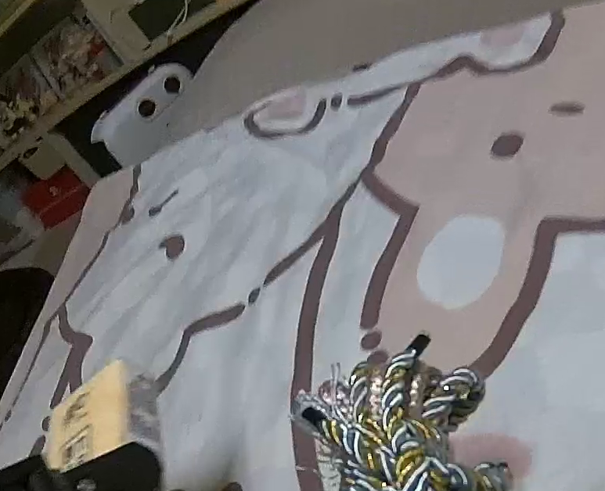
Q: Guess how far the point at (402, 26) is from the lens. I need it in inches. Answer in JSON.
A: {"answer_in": 23}
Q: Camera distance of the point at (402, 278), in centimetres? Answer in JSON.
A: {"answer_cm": 31}
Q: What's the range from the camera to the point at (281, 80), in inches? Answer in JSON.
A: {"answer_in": 25}
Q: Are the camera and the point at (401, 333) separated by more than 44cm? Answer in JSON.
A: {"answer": false}
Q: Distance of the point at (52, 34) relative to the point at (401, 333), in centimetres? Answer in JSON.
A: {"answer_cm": 134}
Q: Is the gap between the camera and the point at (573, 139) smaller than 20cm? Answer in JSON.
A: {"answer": false}
